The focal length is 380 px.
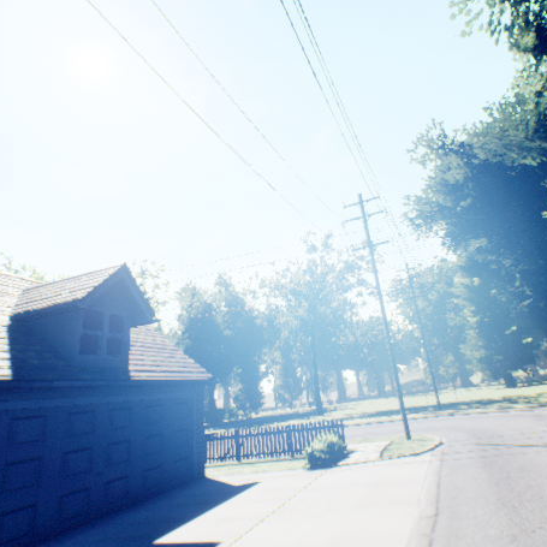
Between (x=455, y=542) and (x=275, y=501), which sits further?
(x=275, y=501)

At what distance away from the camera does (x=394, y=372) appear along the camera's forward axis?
17.5 metres

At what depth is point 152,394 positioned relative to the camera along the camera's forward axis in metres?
13.6

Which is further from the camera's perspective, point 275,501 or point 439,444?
point 439,444

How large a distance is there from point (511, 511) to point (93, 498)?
32.5 feet

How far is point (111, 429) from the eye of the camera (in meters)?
11.9

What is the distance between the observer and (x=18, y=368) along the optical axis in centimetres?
979

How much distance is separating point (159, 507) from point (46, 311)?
619 cm

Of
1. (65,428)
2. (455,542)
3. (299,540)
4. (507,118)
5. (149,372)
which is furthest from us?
(507,118)

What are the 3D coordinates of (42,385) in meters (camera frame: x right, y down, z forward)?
(-5.34, 2.54, 9.74)

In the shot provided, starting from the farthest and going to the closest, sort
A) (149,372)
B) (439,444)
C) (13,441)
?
(439,444) → (149,372) → (13,441)

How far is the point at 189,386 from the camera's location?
15.5 meters

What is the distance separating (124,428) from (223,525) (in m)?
4.99

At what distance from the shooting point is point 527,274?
5066cm

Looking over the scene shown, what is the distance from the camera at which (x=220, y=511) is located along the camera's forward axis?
997 cm

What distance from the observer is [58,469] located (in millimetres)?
10291

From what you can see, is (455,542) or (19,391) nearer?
(455,542)

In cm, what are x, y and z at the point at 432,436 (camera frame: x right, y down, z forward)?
(674, 678, 1639)

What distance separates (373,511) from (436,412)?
74.1 feet

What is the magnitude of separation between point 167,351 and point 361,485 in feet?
31.4

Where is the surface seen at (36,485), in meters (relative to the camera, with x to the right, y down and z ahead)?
(-5.36, 4.77, 9.76)

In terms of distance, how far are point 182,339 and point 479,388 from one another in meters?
49.5

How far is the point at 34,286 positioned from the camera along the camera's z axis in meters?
14.3
